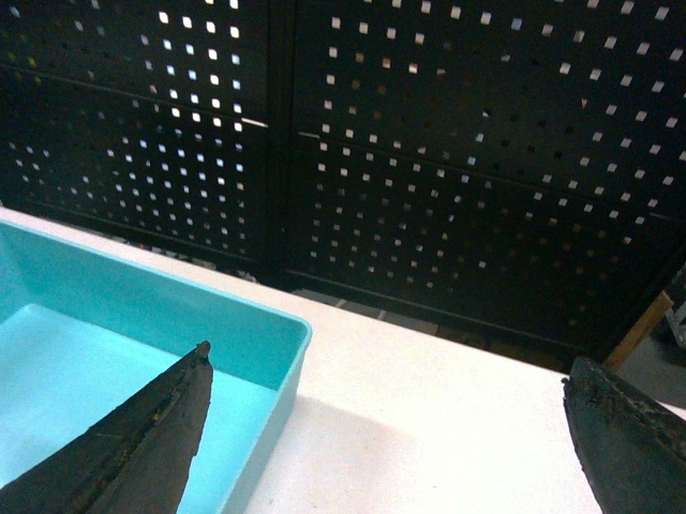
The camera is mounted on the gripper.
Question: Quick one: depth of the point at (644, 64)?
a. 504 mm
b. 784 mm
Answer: a.

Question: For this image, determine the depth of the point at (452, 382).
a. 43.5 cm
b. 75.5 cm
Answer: a.

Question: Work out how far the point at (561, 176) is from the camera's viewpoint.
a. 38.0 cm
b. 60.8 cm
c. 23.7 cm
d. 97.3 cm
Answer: b.

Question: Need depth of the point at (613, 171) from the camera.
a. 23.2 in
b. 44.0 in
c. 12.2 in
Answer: a.

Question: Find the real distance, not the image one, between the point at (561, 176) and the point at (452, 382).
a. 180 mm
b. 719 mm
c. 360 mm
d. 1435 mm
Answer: c.

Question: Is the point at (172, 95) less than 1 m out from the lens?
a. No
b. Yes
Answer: b.

